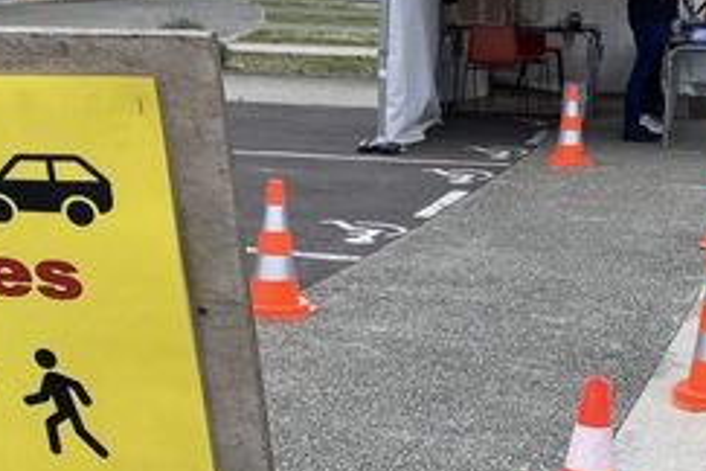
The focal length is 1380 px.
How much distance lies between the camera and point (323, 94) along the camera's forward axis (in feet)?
49.7

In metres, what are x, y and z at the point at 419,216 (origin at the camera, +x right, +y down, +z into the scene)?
(0.41, -0.12, 8.50)

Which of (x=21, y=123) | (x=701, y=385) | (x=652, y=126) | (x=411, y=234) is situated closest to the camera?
(x=21, y=123)

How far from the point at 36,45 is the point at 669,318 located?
15.2ft

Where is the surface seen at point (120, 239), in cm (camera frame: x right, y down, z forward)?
(-30, 0, 183)

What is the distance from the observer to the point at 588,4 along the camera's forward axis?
14.5 meters

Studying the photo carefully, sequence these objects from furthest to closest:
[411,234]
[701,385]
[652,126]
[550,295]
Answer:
[652,126]
[411,234]
[550,295]
[701,385]

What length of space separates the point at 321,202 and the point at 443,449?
4673 millimetres

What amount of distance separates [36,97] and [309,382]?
3.37 m

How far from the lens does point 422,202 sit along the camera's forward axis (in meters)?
9.01

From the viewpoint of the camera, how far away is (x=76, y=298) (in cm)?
188

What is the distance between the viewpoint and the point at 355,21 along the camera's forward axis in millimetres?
26938

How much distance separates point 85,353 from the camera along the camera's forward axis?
191 centimetres

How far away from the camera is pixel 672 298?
637cm

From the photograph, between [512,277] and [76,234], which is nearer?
[76,234]

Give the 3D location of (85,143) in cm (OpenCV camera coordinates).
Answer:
(-35, -12, 181)

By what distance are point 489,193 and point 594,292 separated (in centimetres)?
277

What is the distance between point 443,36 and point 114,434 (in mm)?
11608

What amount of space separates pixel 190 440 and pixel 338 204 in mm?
7009

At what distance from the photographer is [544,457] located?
4.34 meters

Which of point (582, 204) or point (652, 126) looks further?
point (652, 126)

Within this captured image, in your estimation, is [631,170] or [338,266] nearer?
[338,266]

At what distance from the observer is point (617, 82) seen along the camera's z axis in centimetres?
1471
